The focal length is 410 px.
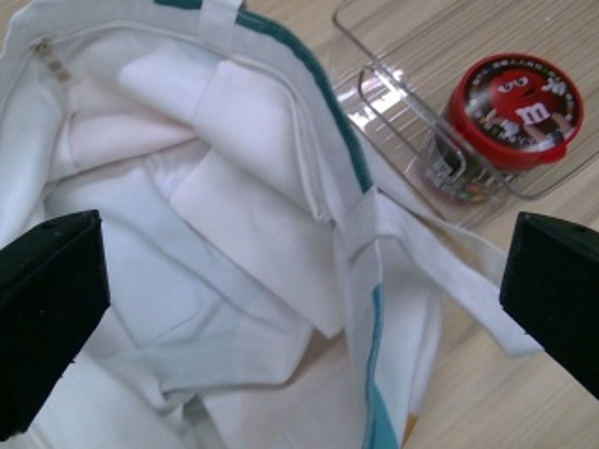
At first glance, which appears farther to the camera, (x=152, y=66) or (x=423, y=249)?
(x=152, y=66)

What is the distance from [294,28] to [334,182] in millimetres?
189

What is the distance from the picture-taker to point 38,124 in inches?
9.76

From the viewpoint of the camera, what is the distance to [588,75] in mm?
324

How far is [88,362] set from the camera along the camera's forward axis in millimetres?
199

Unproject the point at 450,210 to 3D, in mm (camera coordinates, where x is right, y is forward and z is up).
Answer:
(103, 285, 10)

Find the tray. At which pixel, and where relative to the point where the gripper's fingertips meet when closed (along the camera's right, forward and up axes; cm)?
(403,36), offset (8.1, 22.2, 15.5)

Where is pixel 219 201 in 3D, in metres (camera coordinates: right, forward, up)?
(-0.056, 0.281, 0.016)

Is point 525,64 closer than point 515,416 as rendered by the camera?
Yes

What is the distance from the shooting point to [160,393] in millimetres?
200

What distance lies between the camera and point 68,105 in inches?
10.96

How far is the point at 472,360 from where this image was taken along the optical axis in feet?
0.843

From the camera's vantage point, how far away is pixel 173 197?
282 mm

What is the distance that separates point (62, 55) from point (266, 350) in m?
0.236

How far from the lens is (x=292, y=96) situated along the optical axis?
0.835 ft

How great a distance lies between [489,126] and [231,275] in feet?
0.571

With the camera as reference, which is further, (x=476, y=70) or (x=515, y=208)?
(x=515, y=208)
